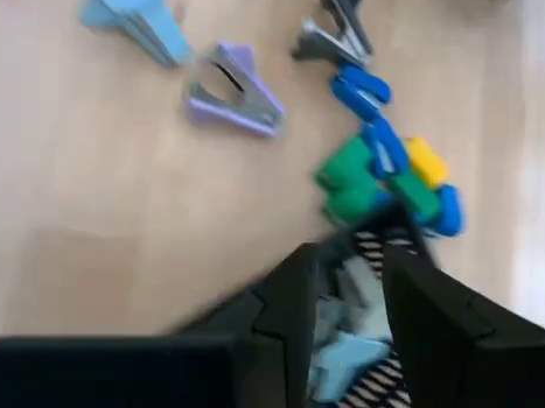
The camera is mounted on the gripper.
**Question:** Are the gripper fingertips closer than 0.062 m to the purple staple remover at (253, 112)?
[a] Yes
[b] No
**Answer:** b

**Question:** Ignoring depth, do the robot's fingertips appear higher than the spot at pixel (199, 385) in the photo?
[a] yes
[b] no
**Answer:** a

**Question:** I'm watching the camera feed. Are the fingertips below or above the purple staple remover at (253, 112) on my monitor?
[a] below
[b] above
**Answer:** a

